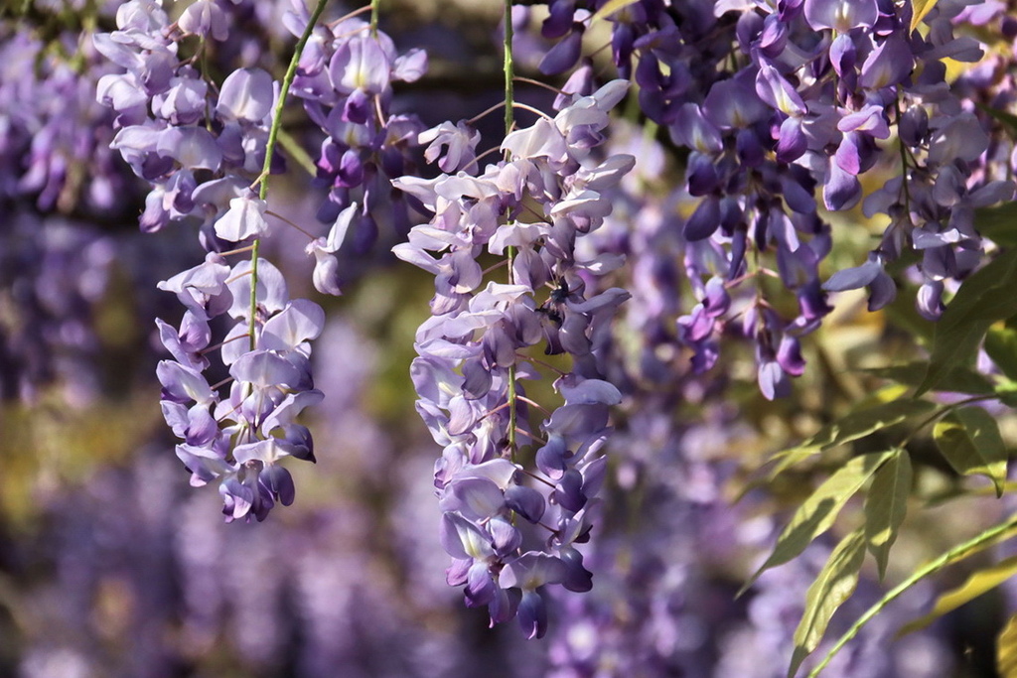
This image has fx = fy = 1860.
The segment joining point 148,17 and the green leaf at 850,429 has a length of 24.1 cm.
Relative to the camera, point 1012,71 sits at a depth of 59.8 cm.
In the real scene, point 1012,71 and point 662,45 are separated by 13.4 cm, point to point.
From the viewpoint of this photo, point 461,427 is 46.7 cm away.
In this image, the depth of the green leaf at 850,429 is roughly 56.7 cm.
